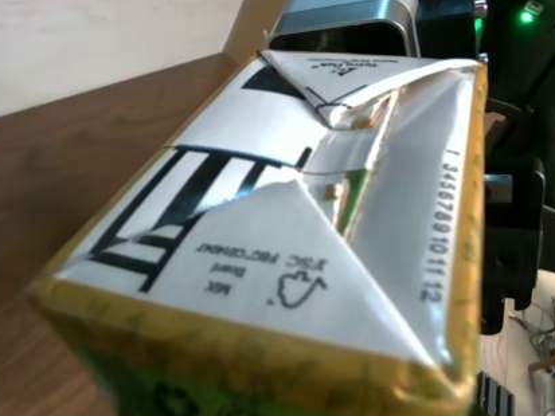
**Given the surface at 45,341 and the surface at 71,44, return the one closer to the camera.
A) the surface at 71,44
B) the surface at 45,341**
B)

**Need depth of the surface at 539,175 from the camera.
A) 43.3 cm
B) 8.3 cm
C) 25.0 cm
D) 14.4 cm**
D)

**Quick one: the surface at 14,149 nearer the lens than the surface at 531,269?
A) Yes
B) No**
B)

